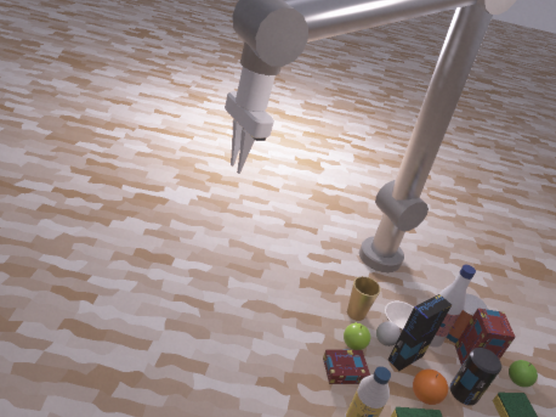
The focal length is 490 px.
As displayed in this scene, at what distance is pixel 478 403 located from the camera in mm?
1076

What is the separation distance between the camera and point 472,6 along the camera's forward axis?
1.000 m

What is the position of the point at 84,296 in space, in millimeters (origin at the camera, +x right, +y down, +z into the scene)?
(-441, 199, 1119)

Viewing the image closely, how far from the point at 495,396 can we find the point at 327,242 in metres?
0.593

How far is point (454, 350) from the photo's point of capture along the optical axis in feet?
3.905

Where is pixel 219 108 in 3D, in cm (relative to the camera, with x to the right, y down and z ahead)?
(-24.3, -41.0, 205.0)

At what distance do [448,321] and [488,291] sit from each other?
1.111 ft

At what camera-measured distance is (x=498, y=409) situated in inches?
41.82

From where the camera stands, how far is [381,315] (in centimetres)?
124.3

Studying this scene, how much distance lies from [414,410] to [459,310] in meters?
0.258

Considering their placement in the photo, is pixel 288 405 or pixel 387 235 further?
pixel 387 235

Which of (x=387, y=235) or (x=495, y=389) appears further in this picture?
(x=387, y=235)

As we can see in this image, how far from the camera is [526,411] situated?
104.0 centimetres

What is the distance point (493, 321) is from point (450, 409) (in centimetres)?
21.5

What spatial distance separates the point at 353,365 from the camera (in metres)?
1.059

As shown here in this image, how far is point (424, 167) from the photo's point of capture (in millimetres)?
1212
